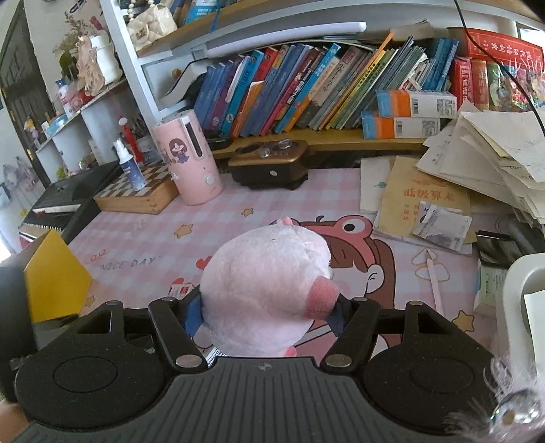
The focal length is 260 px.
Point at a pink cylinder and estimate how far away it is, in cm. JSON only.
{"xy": [184, 148], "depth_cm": 39.6}
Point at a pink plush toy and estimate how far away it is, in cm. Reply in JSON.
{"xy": [265, 285], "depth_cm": 10.4}
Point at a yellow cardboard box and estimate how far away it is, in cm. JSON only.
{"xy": [57, 282], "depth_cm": 28.5}
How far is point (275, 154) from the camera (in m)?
0.40
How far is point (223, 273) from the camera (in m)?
0.11
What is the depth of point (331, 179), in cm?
40.7
